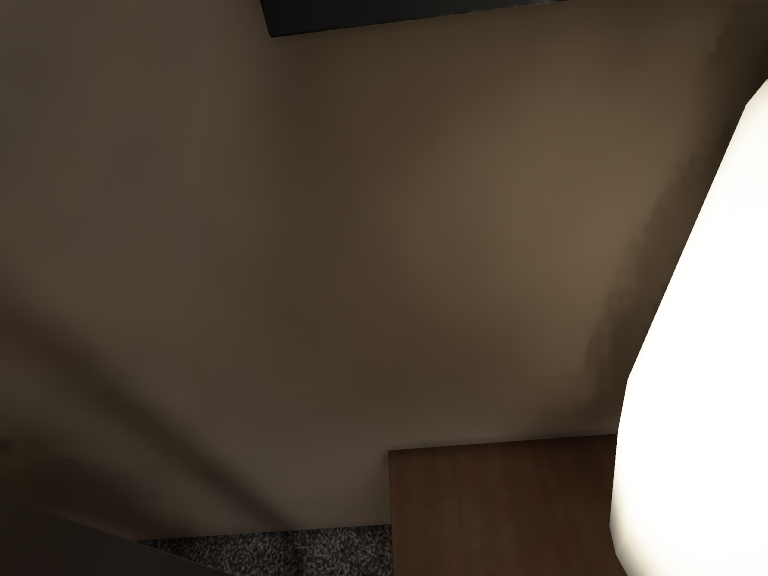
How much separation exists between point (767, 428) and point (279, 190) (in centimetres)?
33.1

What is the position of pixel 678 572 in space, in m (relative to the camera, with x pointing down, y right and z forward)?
(0.206, 0.213, 0.262)

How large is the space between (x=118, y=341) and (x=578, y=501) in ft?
2.520

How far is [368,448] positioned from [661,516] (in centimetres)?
54.4

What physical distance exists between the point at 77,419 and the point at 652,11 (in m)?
0.860

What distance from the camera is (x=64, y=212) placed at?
1.043 feet

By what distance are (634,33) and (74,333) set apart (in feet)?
2.020

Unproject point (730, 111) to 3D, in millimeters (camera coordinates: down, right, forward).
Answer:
(-135, 265, 276)

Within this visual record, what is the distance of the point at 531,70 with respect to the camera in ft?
0.824

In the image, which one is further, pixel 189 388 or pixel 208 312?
pixel 189 388

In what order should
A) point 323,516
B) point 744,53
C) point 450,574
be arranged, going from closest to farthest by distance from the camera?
point 744,53
point 450,574
point 323,516

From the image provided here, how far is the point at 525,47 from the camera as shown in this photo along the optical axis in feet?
0.792

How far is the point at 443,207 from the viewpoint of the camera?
0.328 meters

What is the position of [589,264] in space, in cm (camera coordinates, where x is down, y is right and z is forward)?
(-2.5, 21.9, 38.5)

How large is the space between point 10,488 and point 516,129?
1.231 m

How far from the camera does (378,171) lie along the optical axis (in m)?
0.301

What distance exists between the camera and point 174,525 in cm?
110.1

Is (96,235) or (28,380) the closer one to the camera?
(96,235)

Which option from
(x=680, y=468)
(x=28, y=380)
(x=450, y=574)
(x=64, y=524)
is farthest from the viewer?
(x=450, y=574)

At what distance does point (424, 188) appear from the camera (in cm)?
31.4

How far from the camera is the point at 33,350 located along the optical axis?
1.501 feet

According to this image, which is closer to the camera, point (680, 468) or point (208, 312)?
point (680, 468)

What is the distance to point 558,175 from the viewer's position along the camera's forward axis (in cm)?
30.9
